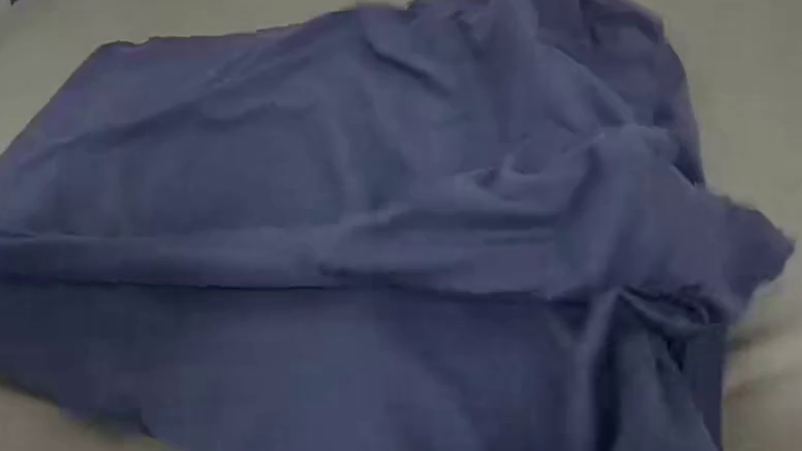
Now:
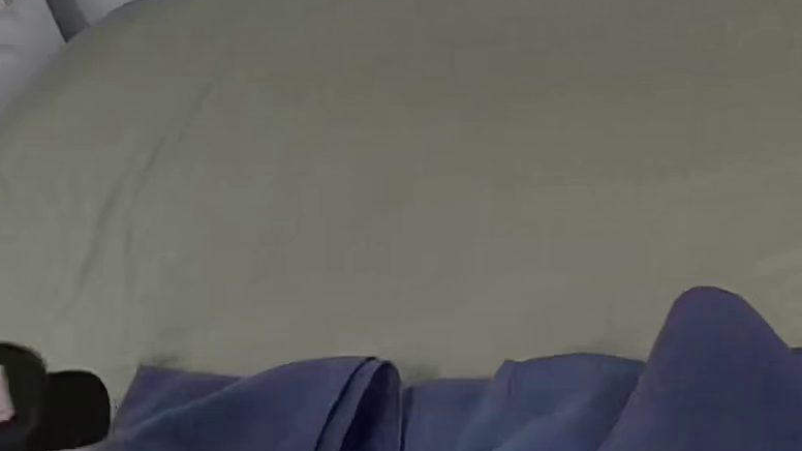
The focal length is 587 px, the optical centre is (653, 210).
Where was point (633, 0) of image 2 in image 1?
out of view
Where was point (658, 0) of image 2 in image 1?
out of view
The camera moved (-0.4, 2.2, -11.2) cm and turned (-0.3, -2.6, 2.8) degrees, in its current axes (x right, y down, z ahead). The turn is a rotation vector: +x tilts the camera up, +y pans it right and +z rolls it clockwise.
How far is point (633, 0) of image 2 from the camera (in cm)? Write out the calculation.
Same point in image 1: out of view, so can't triangulate
Estimated depth ≈ 61.1 cm
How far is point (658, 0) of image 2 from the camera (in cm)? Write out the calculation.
Same point in image 1: out of view, so can't triangulate
Estimated depth ≈ 60.7 cm
